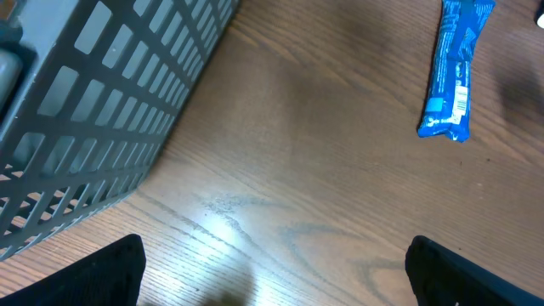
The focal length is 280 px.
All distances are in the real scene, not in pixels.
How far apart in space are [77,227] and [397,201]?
1.420ft

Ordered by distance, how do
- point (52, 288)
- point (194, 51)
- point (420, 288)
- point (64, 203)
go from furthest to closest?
point (194, 51)
point (64, 203)
point (420, 288)
point (52, 288)

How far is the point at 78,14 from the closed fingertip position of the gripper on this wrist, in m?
0.119

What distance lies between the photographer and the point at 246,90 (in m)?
0.378

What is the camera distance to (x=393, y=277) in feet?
1.211

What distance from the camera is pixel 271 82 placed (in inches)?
14.89

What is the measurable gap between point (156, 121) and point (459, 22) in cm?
39.7

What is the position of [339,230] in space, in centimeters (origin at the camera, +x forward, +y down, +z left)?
(37.1, 10.4, -8.8)

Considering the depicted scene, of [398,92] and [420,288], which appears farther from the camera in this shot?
[398,92]

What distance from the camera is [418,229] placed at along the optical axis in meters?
0.372

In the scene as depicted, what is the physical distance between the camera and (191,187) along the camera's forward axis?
37.2 cm

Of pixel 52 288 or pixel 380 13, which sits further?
pixel 380 13

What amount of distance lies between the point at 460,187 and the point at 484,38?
211mm

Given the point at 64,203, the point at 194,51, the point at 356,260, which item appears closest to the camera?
the point at 64,203

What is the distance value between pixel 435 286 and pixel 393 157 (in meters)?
0.319

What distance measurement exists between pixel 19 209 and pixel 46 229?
4.9 centimetres

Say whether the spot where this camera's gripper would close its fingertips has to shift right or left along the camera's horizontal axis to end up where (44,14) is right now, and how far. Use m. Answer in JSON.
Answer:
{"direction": "left", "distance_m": 0.085}

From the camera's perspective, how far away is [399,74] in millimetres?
379

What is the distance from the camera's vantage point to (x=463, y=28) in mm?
355

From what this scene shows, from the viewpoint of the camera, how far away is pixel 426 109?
360 millimetres

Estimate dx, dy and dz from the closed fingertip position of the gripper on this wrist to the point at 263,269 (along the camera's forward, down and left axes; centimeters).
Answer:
(27.4, 12.2, 1.4)

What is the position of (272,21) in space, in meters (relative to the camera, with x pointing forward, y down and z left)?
(0.381, -0.183, 0.002)

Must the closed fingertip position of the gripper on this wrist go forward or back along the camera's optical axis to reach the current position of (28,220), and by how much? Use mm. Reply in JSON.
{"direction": "forward", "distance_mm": 66}

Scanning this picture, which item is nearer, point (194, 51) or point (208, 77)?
point (194, 51)

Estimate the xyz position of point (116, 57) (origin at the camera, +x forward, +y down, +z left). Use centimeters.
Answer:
(16.0, -5.6, 9.2)

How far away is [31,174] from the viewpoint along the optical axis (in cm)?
14.1

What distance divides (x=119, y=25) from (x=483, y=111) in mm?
438
